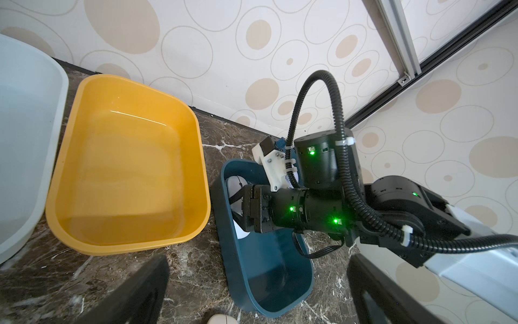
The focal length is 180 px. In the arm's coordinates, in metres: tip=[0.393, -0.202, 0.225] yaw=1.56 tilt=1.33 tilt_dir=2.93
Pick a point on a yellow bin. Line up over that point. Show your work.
Yellow bin: at (128, 200)
Where the gripper would land: (143, 315)
Offset right in the picture ~ -0.070 m
Offset up in the picture ~ 0.115 m
Picture right, in the arm's axes = (cos(yaw), sin(yaw)) = (cos(1.56), sin(1.56)) = (0.011, 1.000)
Picture up, in the arm's axes = (-sin(yaw), cos(yaw)) = (-1.000, 0.011)
Move = offset right * picture right + offset up * picture up = -0.070 * (0.011, 1.000) + 0.115 * (-1.000, 0.011) = (-0.116, -0.069) m
Goal = tip + move = (0.393, -0.202) + (-0.116, -0.069) = (0.277, -0.271) m
Distance to move = sqrt((-0.116)**2 + (-0.069)**2) = 0.135 m
Lined up before the move (within 0.02 m)? 0.135 >= 0.02, so no
